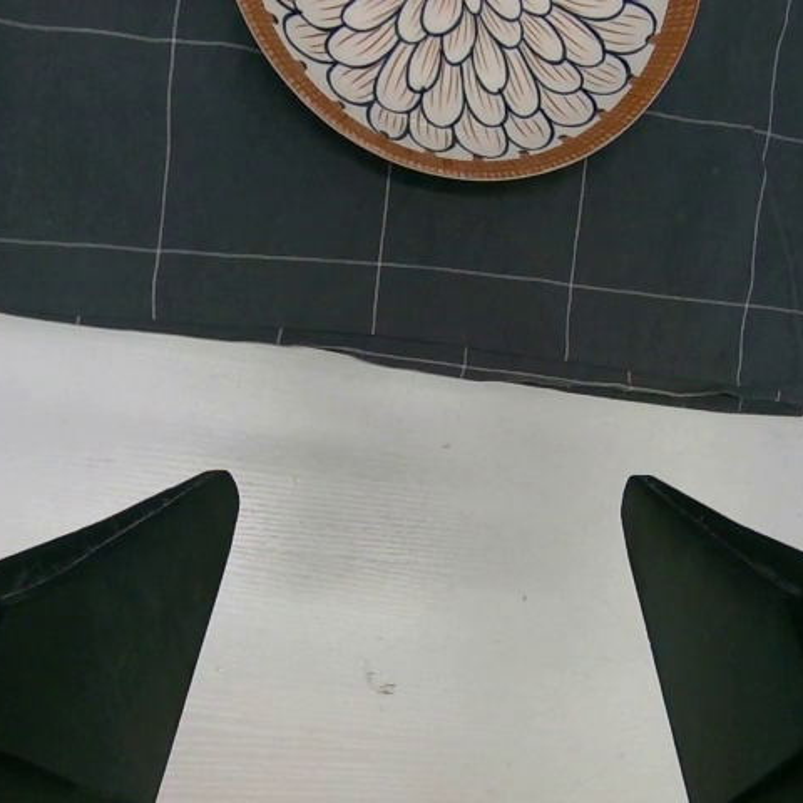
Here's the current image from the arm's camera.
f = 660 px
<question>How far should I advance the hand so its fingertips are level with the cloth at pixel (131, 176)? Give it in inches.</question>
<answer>It's 6.8 inches.</answer>
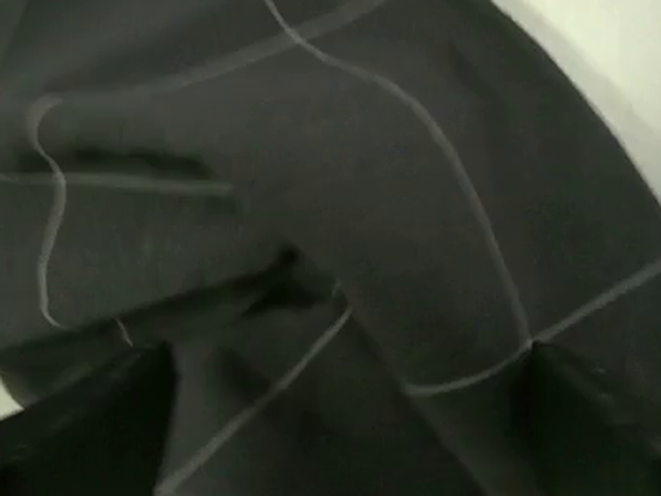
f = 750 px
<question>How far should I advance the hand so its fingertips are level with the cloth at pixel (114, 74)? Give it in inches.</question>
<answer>It's 3.5 inches.</answer>
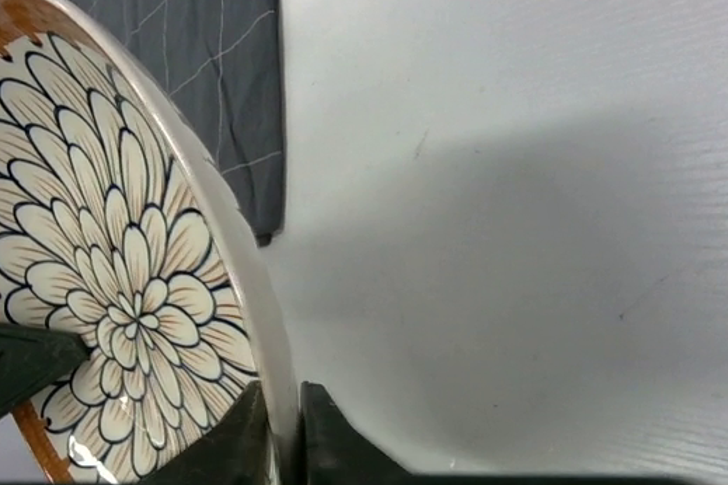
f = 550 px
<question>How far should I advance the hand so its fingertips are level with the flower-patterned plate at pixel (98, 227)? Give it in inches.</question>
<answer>It's 2.9 inches.</answer>
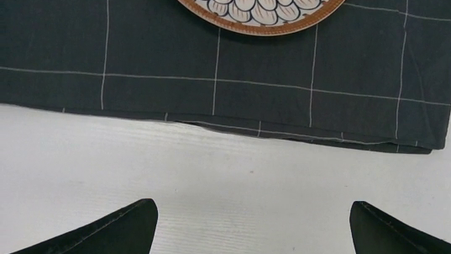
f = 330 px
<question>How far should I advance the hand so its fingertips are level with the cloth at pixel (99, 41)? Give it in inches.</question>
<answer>It's 7.1 inches.</answer>
